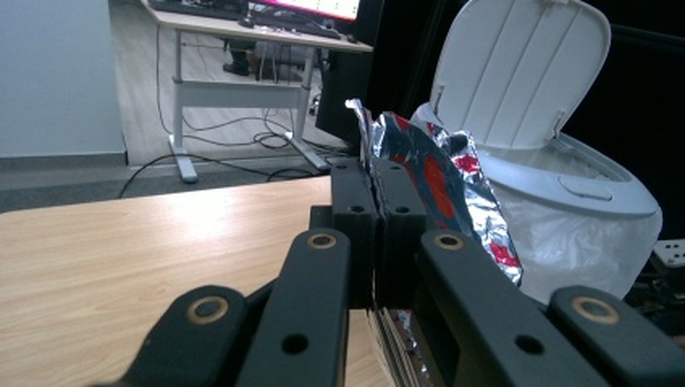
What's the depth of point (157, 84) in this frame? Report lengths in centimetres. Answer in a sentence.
The camera sees point (157, 84) at a depth of 265.7 cm.

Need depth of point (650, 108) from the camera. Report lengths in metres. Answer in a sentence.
The range from the camera to point (650, 108) is 0.972 m.

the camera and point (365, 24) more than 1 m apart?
Yes.

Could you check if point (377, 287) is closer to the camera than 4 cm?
No.

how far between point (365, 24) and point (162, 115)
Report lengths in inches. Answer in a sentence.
The 3D distance between point (365, 24) and point (162, 115) comes to 55.2 in.

